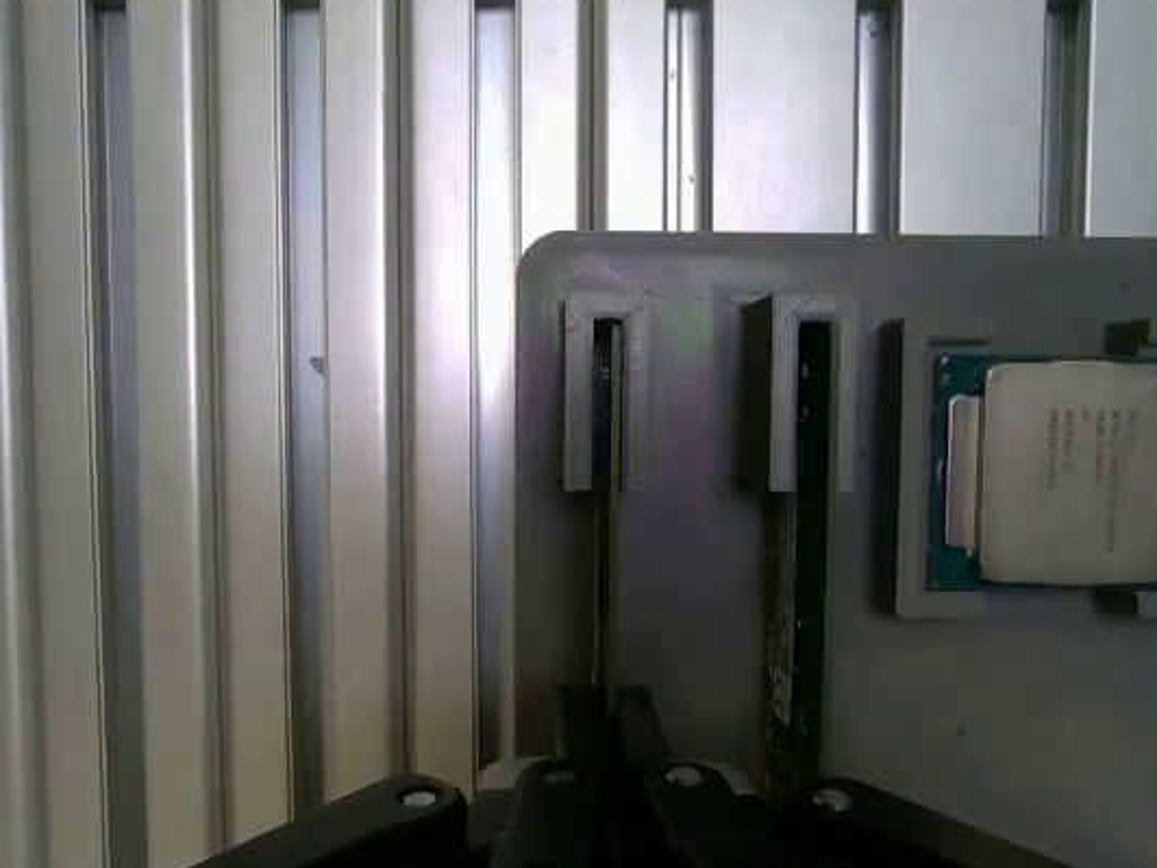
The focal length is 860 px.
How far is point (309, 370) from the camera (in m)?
0.181
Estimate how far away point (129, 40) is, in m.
0.176
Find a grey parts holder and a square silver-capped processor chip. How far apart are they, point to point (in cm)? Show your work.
Grey parts holder: pixel (1058, 716), depth ≈ 17.7 cm
Square silver-capped processor chip: pixel (1084, 434), depth ≈ 16.0 cm
Gap across the image ≈ 5.9 cm
Depth gap = 17.7 - 16.0 = 1.7 cm
Straight-line distance = √(gap across the image² + depth gap²) = √(5.9² + 1.7²) = 6.1 cm
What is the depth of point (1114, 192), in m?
0.178
